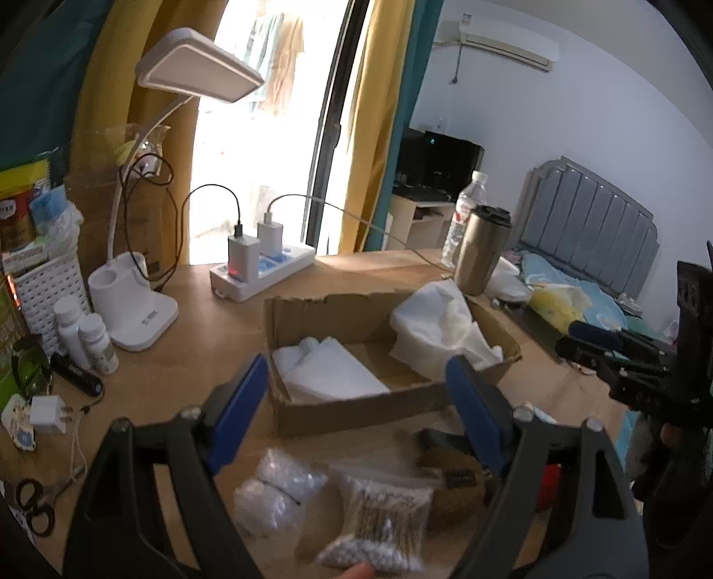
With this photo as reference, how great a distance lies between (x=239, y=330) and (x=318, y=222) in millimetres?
1138

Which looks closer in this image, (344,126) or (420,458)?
(420,458)

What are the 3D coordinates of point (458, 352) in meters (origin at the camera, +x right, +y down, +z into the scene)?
(0.104, 0.064, 0.253)

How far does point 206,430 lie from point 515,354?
0.989ft

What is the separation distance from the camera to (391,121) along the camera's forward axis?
986mm

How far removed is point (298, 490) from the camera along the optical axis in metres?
0.146

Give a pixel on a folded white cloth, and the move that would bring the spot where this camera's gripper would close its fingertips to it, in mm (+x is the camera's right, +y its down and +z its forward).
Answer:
(330, 370), offset (-23, 45, 129)

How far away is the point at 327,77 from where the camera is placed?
988 mm

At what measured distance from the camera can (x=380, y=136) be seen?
996 millimetres

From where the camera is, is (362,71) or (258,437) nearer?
(258,437)

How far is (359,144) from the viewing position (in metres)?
0.932

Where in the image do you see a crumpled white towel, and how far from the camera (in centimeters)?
[439, 330], 29.9 centimeters

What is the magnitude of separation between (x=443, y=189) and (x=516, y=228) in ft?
2.377

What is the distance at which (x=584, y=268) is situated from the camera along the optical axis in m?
1.697

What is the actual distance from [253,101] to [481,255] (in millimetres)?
1487

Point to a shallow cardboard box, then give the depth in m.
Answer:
[357,414], 0.205 m

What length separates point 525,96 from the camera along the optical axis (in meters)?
1.442

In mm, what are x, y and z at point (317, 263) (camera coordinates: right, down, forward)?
(-68, -47, 510)

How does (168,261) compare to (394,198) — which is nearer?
(168,261)

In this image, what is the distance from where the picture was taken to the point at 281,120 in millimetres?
1354
